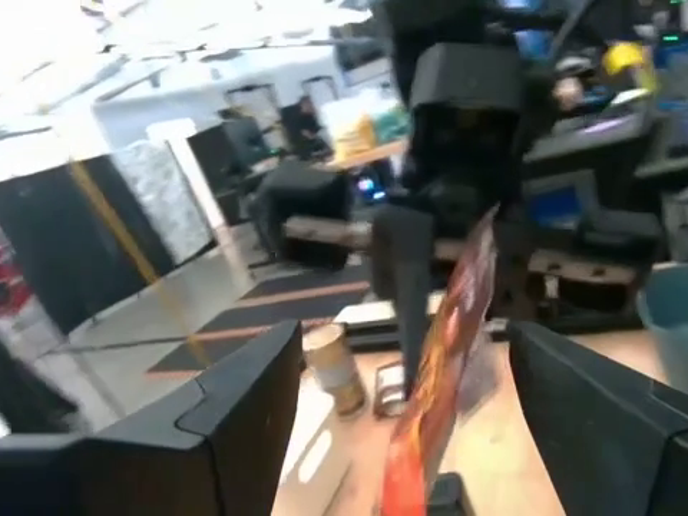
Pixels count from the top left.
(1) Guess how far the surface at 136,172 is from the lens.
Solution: 560 cm.
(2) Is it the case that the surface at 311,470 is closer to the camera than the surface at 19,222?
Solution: Yes.
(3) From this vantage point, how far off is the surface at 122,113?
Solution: 510 cm.
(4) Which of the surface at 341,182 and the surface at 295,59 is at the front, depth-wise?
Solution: The surface at 341,182.
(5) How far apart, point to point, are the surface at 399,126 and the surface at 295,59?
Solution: 311 cm.
